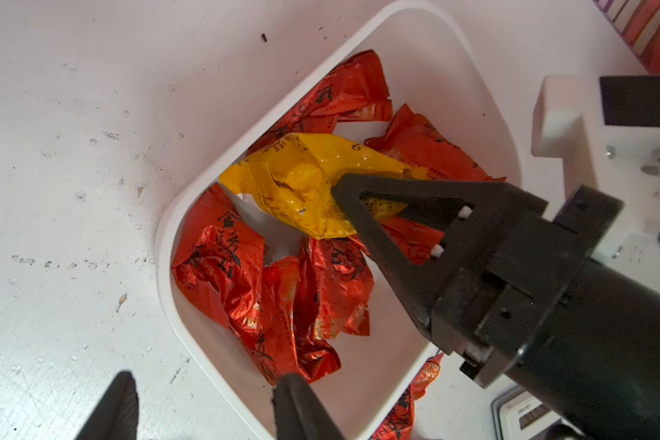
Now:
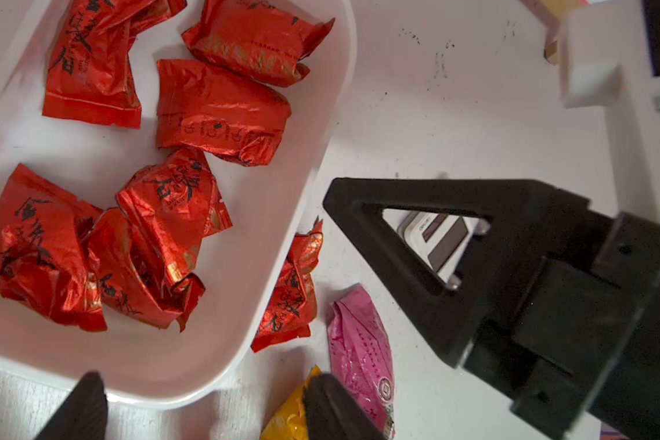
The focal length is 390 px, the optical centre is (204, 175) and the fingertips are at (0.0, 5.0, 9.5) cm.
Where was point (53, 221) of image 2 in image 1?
[247, 237]
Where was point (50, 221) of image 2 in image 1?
[245, 237]
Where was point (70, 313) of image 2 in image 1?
[234, 321]
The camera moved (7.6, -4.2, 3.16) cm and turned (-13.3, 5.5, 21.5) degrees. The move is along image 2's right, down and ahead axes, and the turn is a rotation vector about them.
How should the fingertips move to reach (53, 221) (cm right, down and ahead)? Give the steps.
Same point in image 1: (247, 237)
Lens distortion: small
Without the rotation = (247, 237) rotated by (13.3, -5.5, -21.5) degrees = (213, 135)
Disparity in x = 213 − 53 = 160 px
Pixels from centre = 213 − 204 = 9 px
Depth = (focal length × move right − pixels from centre × move ahead) / disparity = (390 × 7.6 − 9 × 3.16) / 160 = (2964 − 28.44) / 160 = 2935.56 / 160 = 18.3 cm
Right of the camera ≈ -7.1 cm
Down from the camera ≈ 2.0 cm
From the fingertips = (right, down, depth) − fingertips = (-7.1, 2.0, 18.3) − (0.0, 5.0, 9.5) = (-7.1, -3.0, 8.8) cm
Between the fingers? no
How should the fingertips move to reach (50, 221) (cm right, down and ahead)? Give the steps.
Same point in image 1: (245, 237)
Lens distortion: small
Without the rotation = (245, 237) rotated by (13.3, -5.5, -21.5) degrees = (211, 136)
Disparity in x = 211 − 50 = 161 px
Pixels from centre = 211 − 204 = 7 px
Depth = (focal length × move right − pixels from centre × move ahead) / disparity = (390 × 7.6 − 7 × 3.16) / 161 = (2964 − 22.12) / 161 = 2941.88 / 161 = 18.3 cm
Right of the camera ≈ -7.2 cm
Down from the camera ≈ 2.0 cm
From the fingertips = (right, down, depth) − fingertips = (-7.2, 2.0, 18.3) − (0.0, 5.0, 9.5) = (-7.2, -3.0, 8.8) cm
Between the fingers? no
